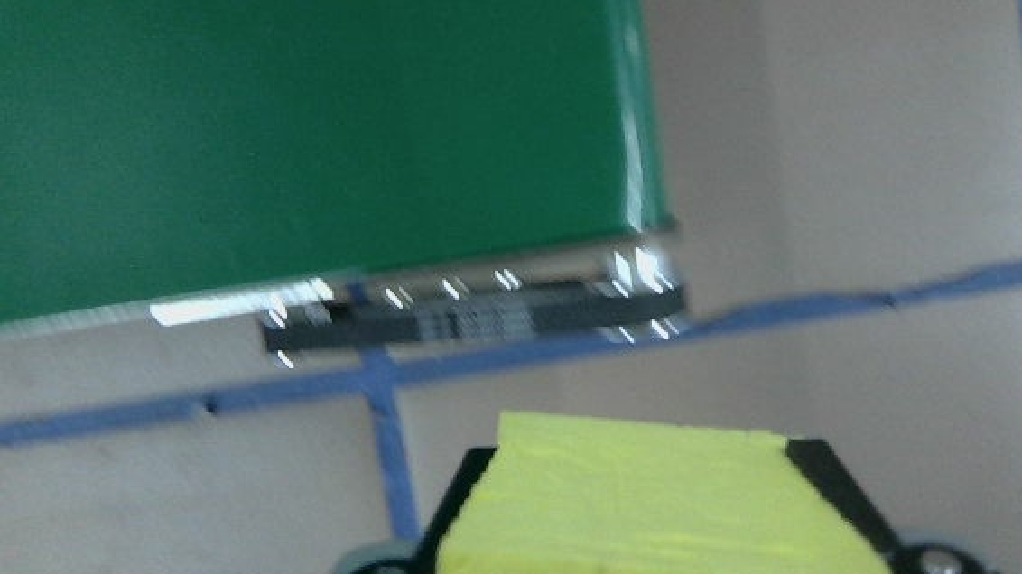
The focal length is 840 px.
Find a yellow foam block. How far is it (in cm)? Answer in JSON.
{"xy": [591, 517], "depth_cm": 13.2}
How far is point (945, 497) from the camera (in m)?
0.314
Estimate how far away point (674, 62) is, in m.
0.288
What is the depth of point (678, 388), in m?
0.302
